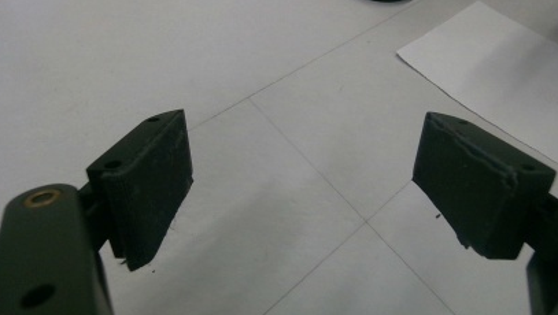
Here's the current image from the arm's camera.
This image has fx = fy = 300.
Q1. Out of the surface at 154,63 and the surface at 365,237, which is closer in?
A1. the surface at 365,237

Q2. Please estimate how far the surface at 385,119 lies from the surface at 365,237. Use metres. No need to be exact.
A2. ~0.07 meters

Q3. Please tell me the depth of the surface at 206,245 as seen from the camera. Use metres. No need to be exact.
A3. ~0.13 meters

